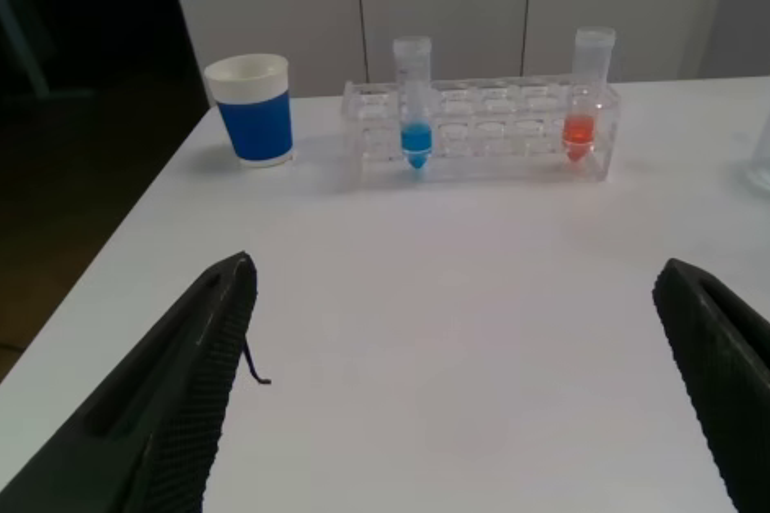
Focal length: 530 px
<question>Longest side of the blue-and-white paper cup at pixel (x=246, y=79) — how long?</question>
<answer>The longest visible dimension of the blue-and-white paper cup at pixel (x=246, y=79) is 105 millimetres.</answer>
